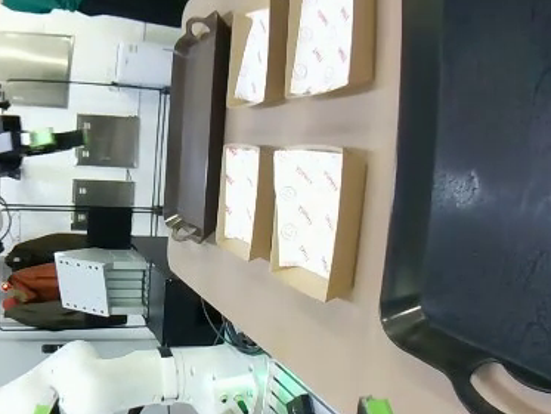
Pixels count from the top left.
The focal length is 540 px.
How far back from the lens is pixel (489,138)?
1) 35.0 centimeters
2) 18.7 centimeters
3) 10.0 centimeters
1) 35.0 centimeters
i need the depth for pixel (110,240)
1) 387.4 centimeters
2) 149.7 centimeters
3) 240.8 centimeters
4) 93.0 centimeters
3) 240.8 centimeters
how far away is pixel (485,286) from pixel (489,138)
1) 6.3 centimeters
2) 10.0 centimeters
2) 10.0 centimeters
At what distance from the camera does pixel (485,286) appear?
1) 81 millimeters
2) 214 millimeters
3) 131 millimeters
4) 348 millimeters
4) 348 millimeters
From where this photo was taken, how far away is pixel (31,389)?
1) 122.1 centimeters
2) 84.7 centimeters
2) 84.7 centimeters
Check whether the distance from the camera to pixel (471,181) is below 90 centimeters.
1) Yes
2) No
1) Yes
